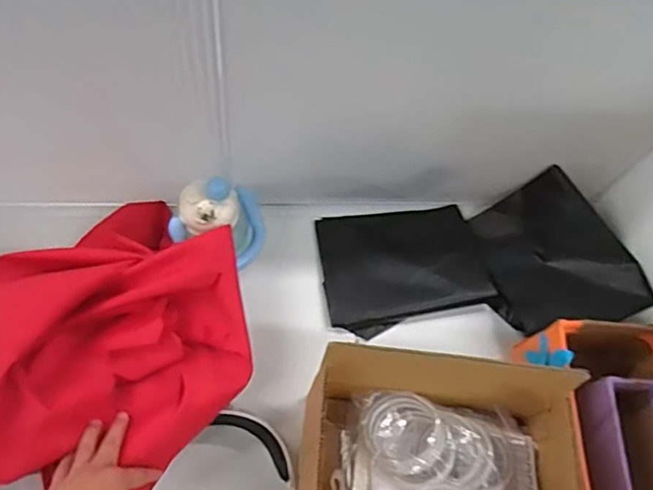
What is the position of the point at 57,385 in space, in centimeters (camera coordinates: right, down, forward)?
(-31.0, 16.2, 63.7)

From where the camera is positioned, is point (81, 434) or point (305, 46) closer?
point (81, 434)

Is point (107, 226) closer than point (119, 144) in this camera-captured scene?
Yes

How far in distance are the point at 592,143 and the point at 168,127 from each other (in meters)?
0.692

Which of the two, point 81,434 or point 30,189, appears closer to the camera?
point 81,434

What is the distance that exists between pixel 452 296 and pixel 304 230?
24.0 cm

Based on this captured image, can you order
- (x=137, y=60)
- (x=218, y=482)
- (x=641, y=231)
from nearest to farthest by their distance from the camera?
1. (x=218, y=482)
2. (x=641, y=231)
3. (x=137, y=60)

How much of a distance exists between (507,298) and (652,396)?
0.686ft

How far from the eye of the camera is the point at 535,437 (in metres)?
0.725

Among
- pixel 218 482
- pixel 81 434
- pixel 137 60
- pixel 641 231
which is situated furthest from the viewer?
pixel 137 60

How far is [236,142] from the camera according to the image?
0.782 metres

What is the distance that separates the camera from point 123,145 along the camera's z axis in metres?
1.026

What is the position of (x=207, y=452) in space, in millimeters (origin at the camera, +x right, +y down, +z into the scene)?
(-154, 266, 725)

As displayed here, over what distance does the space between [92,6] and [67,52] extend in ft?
0.299

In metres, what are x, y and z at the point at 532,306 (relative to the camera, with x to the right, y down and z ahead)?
(0.292, 0.088, 0.839)

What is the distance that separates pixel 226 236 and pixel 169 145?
39.7cm

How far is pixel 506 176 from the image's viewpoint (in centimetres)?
92.5

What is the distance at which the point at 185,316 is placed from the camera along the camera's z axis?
2.272 feet

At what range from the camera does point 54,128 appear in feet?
3.168

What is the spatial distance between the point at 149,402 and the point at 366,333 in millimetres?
314

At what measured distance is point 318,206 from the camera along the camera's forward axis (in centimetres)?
88.6

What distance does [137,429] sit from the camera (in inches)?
25.59

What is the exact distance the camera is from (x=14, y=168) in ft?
3.210
